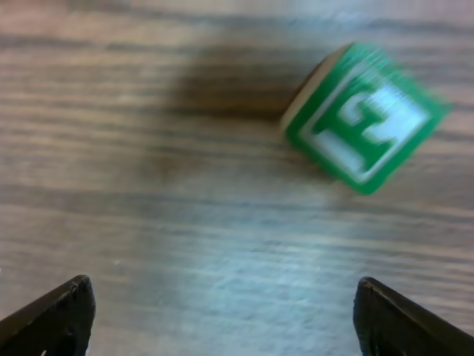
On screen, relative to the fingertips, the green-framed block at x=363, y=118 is higher.
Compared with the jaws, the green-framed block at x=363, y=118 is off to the right.
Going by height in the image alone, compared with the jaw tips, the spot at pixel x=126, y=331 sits lower.
